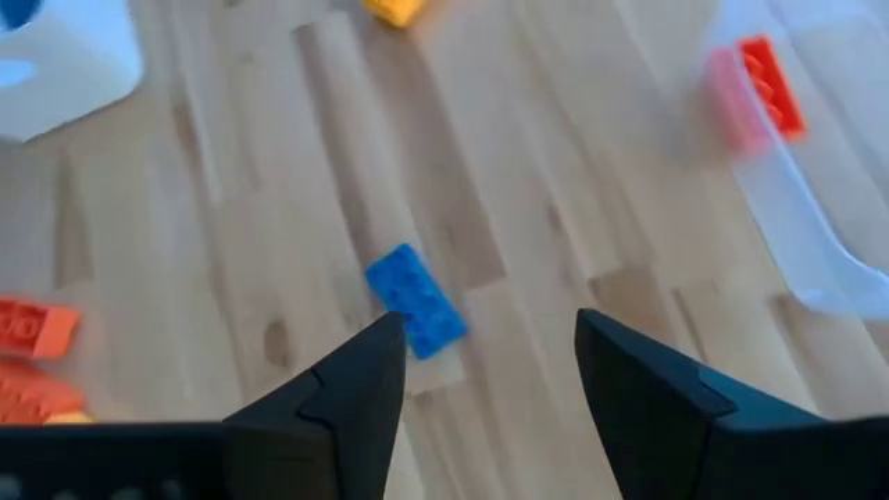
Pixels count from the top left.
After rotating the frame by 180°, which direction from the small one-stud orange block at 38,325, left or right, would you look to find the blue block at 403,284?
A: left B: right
A: left
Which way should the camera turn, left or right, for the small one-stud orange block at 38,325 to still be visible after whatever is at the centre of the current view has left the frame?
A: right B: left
B: left
